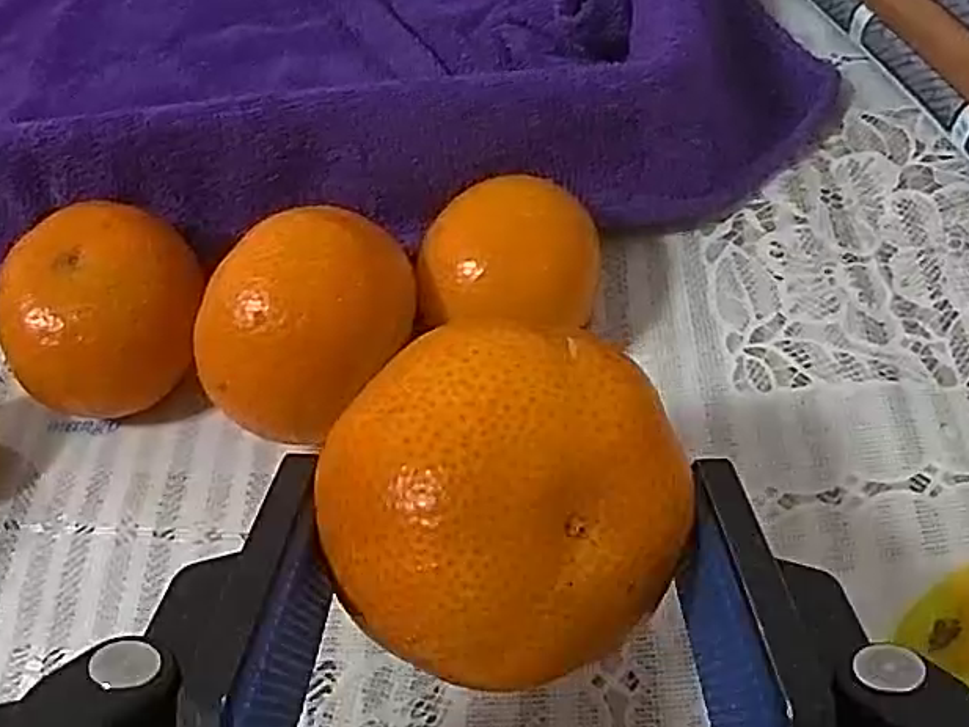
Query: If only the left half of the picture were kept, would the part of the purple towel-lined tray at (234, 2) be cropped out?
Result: no
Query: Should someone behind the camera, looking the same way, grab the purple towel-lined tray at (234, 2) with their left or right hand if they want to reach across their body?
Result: right
